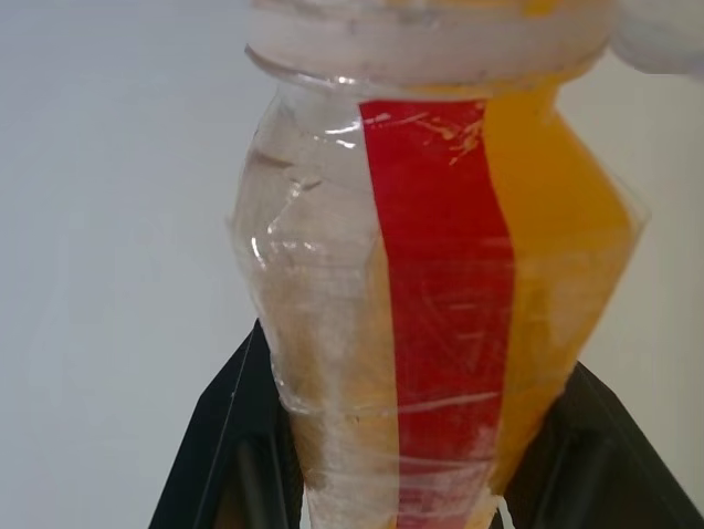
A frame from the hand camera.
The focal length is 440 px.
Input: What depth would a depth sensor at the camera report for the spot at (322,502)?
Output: The depth is 0.073 m.
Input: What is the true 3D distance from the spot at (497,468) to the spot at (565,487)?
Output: Roughly 0.010 m in a straight line.
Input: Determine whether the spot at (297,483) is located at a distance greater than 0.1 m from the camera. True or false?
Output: false
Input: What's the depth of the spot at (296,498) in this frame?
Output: Somewhere near 0.070 m.
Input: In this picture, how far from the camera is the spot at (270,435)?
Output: Approximately 0.060 m.
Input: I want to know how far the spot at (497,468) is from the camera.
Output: It's 0.068 m away.
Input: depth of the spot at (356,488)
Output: It's 0.070 m away.
